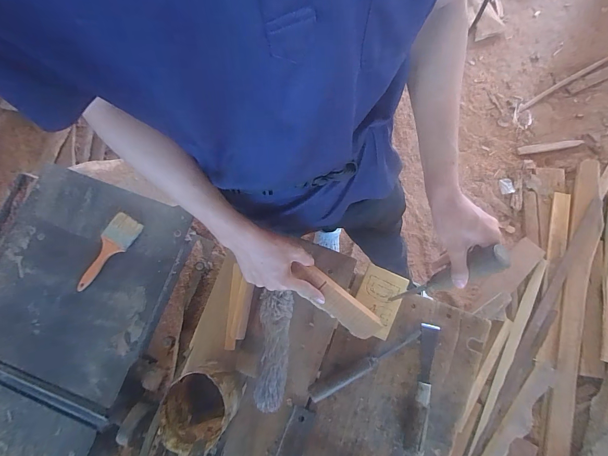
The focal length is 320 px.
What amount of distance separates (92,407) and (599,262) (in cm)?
187.5

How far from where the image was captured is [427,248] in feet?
4.571

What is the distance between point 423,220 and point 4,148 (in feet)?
5.469

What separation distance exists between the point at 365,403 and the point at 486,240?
1.266 ft

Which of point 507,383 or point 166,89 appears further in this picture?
point 507,383

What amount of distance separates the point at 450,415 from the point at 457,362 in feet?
0.325

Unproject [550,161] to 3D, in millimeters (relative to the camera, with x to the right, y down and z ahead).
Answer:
(1223, -326, 1524)

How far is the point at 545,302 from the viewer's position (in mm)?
1338

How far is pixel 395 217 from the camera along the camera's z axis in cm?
71.7

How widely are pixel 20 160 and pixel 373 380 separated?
1416 mm

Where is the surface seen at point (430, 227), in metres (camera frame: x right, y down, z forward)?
(0.582, -0.001, 1.424)

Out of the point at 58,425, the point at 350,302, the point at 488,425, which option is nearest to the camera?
the point at 350,302

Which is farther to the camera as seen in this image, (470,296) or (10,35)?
(470,296)

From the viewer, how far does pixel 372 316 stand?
0.573 m

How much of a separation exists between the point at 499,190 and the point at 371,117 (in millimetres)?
1411

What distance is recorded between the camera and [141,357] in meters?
0.716

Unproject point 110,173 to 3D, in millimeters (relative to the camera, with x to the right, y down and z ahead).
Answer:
(-722, -203, 1226)

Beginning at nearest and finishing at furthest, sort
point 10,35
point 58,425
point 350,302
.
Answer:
point 10,35, point 350,302, point 58,425

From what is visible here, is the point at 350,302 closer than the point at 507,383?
Yes

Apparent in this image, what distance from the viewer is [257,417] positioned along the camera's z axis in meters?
0.607

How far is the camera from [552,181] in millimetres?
1475

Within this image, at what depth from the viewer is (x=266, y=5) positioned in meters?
0.199

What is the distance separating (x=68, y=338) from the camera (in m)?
0.707
